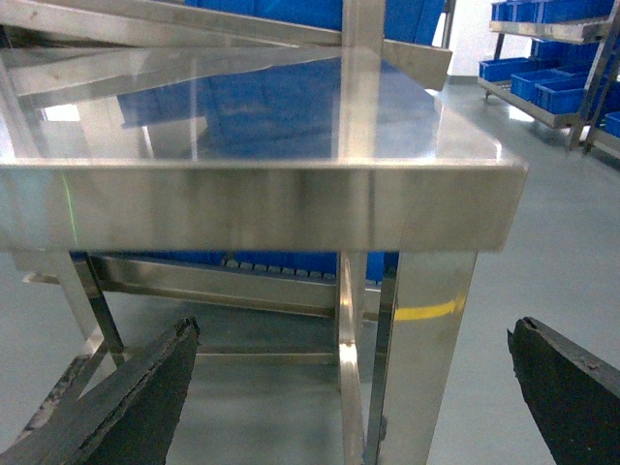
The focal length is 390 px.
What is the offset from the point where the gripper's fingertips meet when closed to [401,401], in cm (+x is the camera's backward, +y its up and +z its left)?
(-13.4, -7.5, -4.2)

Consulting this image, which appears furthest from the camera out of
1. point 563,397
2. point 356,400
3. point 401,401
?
point 356,400

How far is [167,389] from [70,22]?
0.774 meters

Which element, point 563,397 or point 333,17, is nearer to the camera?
point 563,397

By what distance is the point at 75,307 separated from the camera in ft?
3.024

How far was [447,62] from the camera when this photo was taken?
69.0cm

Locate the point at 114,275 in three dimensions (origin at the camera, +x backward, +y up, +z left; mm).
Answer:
(-945, -85, 494)

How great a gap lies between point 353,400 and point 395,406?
1.872 ft

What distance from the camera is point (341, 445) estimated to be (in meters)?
0.880

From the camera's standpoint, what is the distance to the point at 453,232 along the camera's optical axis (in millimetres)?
177

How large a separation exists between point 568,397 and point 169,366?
0.279 ft

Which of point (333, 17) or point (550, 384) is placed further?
point (333, 17)

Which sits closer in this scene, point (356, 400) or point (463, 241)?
point (463, 241)

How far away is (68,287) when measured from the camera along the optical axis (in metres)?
0.899

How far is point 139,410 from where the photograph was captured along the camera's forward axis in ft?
0.252

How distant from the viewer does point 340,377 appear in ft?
2.686

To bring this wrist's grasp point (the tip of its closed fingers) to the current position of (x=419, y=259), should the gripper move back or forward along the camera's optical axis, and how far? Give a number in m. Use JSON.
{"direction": "forward", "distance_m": 0.090}

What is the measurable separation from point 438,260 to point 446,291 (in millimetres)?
19

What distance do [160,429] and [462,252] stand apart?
14.9cm

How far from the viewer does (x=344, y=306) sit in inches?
33.16

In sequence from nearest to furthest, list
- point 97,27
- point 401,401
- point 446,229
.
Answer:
1. point 446,229
2. point 401,401
3. point 97,27

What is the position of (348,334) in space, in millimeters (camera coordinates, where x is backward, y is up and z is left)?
(-873, -211, -70)

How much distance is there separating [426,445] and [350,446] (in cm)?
48.9

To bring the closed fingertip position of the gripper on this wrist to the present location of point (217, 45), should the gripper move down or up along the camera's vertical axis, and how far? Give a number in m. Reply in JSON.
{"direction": "up", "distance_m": 0.356}

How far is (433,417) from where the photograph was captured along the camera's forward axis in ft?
0.796

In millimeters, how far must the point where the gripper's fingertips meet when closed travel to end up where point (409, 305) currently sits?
111

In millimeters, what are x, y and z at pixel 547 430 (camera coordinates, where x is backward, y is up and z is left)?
(-87, -43, -52)
